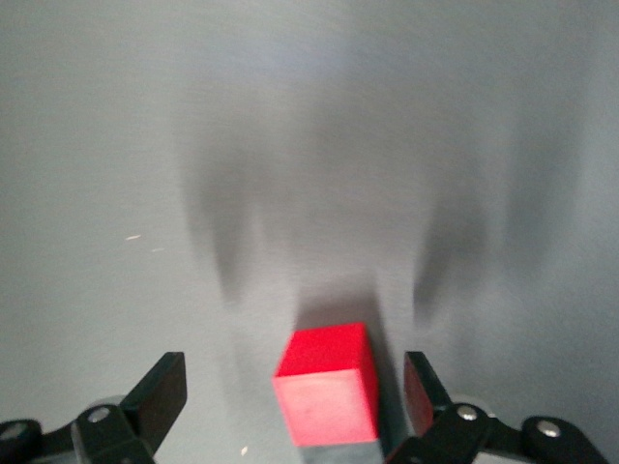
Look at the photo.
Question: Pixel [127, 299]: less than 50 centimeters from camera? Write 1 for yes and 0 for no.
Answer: 1

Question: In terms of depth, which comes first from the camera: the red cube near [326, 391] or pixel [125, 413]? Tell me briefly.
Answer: Pixel [125, 413] is nearer.

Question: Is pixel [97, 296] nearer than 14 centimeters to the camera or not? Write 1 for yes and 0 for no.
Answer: 0

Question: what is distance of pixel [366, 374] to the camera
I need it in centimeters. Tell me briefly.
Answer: About 15.3 centimeters from the camera.

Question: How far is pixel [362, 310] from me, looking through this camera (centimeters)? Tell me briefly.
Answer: I'd estimate 17.1 centimeters.

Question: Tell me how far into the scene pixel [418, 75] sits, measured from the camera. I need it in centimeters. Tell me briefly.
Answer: The camera is 14.2 centimeters from pixel [418, 75].

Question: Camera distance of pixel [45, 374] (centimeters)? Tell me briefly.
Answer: Roughly 20.5 centimeters.

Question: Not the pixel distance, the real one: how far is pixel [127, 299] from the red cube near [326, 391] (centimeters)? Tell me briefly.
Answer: Best guess: 11.0 centimeters.

